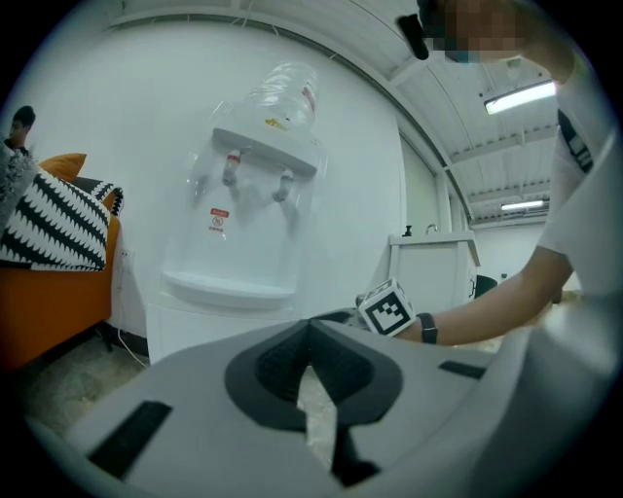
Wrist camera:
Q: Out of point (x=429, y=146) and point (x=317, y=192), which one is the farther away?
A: Point (x=429, y=146).
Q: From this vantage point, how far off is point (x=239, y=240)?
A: About 27.1 centimetres.
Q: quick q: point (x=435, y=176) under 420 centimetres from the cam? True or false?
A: True.
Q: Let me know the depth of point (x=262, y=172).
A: About 29.4 centimetres.
